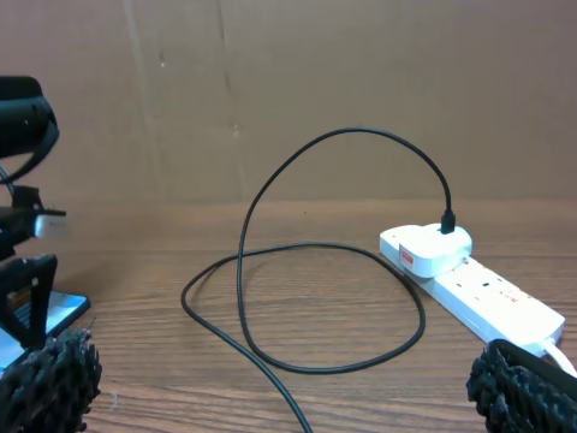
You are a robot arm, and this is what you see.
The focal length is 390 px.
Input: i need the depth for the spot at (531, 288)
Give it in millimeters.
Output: 395 mm
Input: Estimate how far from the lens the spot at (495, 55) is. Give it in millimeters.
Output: 514 mm
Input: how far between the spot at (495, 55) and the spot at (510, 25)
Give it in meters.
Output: 0.038 m
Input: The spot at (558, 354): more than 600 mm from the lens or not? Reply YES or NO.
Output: NO
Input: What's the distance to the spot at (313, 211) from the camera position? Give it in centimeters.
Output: 59.8 cm
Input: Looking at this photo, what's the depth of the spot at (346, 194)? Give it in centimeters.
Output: 63.0 cm
